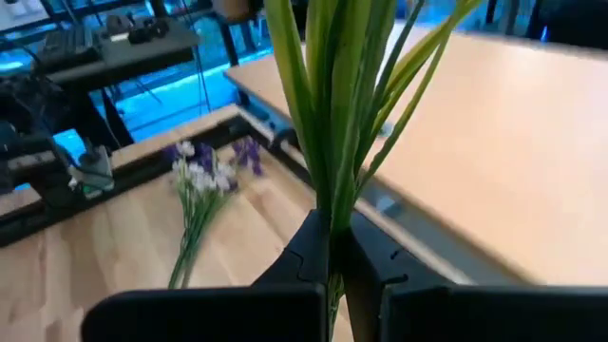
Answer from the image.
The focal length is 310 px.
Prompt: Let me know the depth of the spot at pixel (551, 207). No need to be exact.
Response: 442 mm

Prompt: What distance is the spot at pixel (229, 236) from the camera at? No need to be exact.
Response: 476 mm

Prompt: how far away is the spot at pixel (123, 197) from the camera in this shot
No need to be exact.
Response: 583 mm

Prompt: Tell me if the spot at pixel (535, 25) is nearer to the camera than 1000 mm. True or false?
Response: false

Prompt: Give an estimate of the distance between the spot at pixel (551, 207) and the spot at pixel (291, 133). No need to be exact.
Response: 452 mm

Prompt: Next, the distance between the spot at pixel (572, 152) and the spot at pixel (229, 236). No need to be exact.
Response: 595 mm

